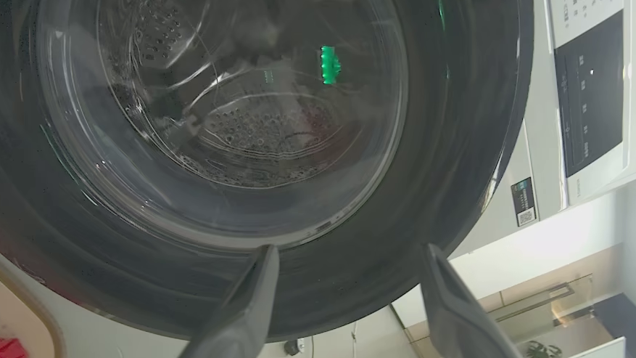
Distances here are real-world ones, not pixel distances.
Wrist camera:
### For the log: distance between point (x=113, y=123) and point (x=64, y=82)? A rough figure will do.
About 2 inches.

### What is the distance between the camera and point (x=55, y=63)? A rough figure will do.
About 12 inches.

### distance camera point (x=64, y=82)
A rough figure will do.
About 13 inches.

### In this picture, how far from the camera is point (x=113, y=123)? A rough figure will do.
About 14 inches.

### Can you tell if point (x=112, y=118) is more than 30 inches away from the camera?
No.

